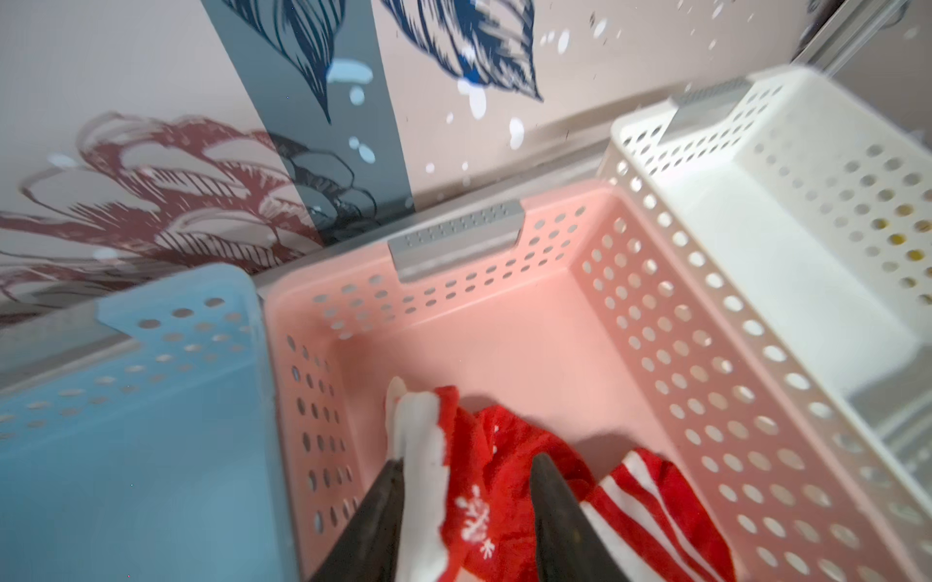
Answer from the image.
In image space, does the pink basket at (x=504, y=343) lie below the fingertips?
no
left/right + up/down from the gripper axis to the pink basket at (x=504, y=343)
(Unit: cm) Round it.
3 cm right, 5 cm down
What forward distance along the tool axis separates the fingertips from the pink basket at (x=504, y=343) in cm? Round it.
~13 cm
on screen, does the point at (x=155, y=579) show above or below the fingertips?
below
